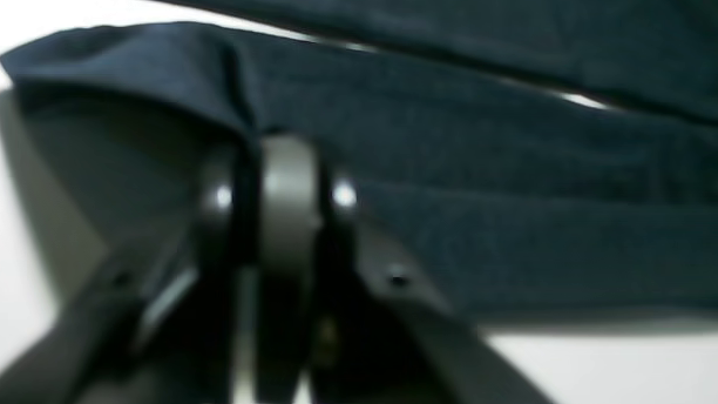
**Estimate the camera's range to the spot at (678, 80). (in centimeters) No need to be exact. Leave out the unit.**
26

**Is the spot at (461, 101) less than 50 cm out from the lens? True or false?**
True

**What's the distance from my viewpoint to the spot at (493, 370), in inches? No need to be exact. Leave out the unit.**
3

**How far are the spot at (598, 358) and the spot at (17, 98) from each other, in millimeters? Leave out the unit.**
180

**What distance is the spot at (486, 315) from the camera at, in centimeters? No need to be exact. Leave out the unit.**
18

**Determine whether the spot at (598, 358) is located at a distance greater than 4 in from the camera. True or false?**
True

